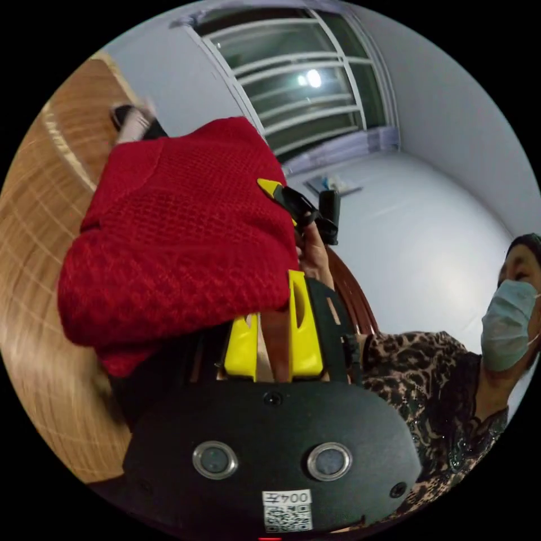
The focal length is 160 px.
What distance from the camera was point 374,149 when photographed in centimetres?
157.7

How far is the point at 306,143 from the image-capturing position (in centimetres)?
163.8

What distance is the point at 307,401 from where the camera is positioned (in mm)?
44

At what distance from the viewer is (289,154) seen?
1.711 meters

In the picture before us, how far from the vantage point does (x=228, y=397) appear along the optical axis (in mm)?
45

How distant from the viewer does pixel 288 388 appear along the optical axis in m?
0.049
